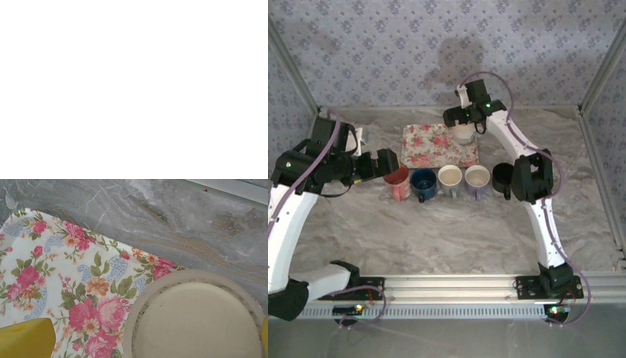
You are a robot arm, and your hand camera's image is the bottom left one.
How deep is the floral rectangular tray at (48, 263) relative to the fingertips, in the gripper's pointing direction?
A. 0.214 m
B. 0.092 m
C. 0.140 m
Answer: C
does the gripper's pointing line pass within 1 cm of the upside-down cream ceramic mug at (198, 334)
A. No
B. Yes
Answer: A
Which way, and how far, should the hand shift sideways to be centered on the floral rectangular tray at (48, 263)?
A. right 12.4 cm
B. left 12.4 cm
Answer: B
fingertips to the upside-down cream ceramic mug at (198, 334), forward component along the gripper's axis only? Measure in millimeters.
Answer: 9 mm
